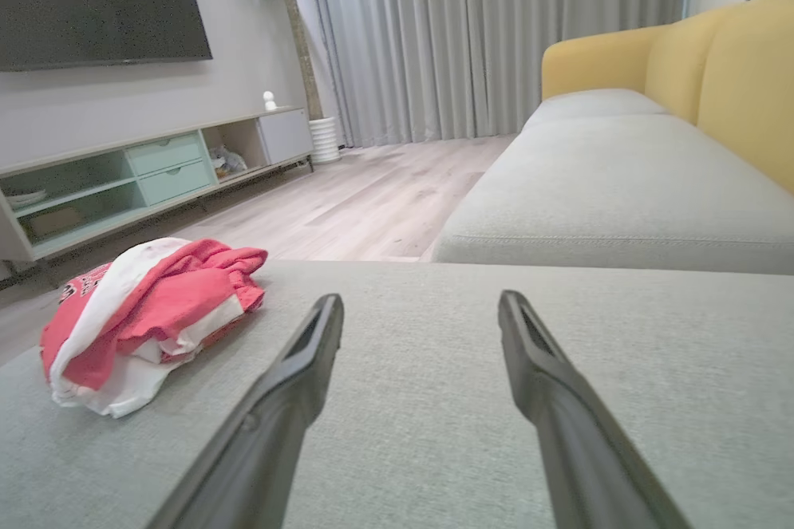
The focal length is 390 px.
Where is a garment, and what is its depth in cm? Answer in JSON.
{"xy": [143, 313], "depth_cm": 31.1}
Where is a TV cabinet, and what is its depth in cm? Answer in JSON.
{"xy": [128, 187], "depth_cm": 194.0}
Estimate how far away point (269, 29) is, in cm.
303.6
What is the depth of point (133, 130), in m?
2.17
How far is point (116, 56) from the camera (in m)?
1.94
